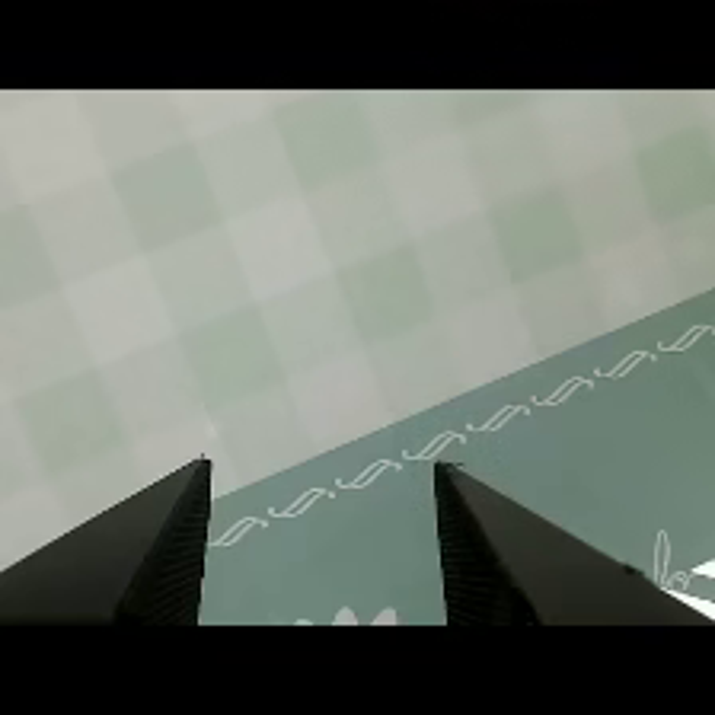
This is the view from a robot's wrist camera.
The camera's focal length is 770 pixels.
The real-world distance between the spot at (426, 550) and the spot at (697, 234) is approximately 207 millimetres.
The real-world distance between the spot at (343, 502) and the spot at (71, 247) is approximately 172 millimetres.
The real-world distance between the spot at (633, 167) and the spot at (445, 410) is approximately 150 millimetres.
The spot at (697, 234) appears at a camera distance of 382 millimetres.
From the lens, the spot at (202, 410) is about 356 millimetres away.
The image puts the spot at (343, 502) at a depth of 369 millimetres.
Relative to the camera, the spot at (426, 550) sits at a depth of 377 millimetres.
